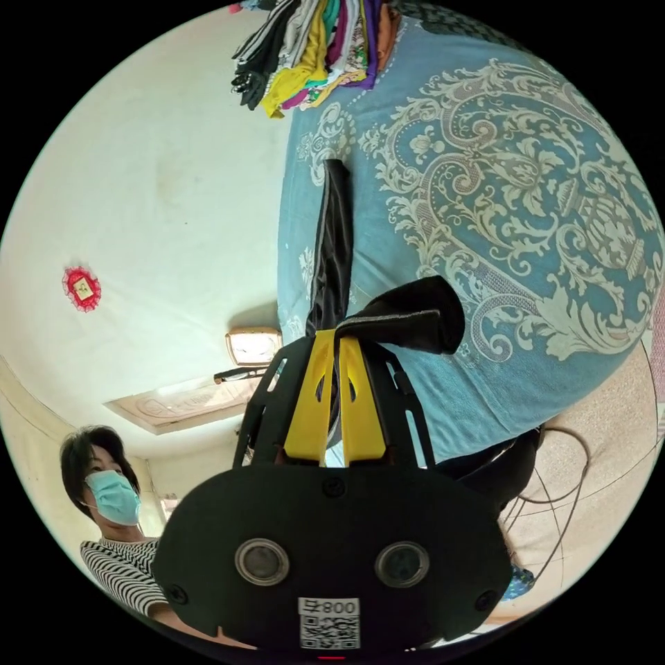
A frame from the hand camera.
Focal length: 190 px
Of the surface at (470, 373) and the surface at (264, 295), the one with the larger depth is the surface at (264, 295).
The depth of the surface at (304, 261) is 0.71 meters.
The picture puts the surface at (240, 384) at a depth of 2.03 meters.
